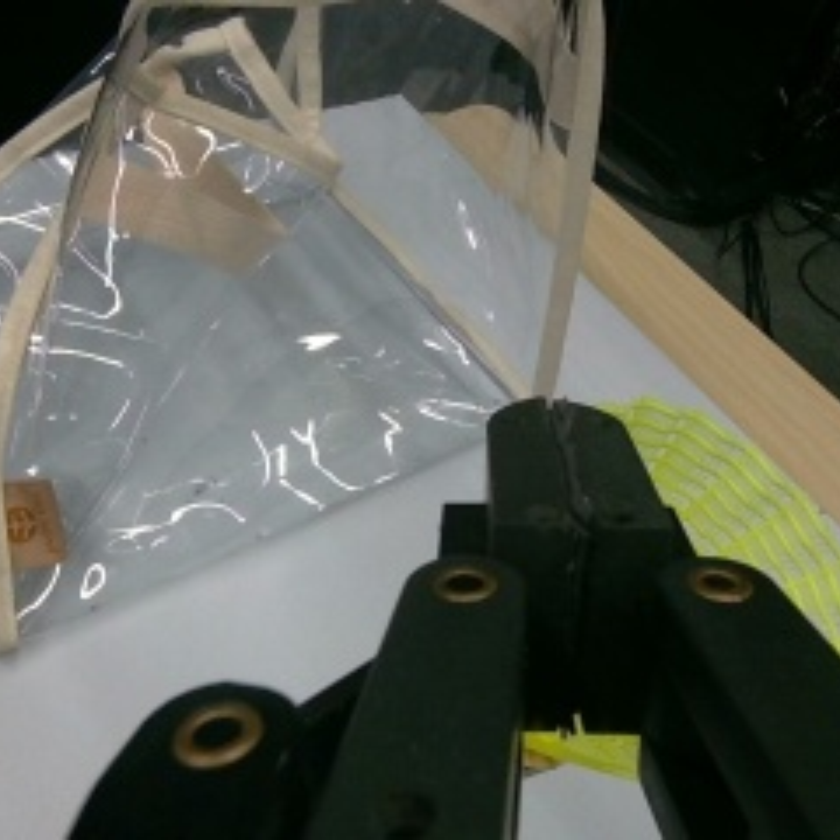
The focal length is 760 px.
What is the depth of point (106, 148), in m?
0.269
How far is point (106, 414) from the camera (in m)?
0.329
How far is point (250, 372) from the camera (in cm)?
36.3
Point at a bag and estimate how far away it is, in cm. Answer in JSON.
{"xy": [215, 309], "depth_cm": 38.3}
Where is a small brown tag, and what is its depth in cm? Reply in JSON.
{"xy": [29, 502], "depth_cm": 26.9}
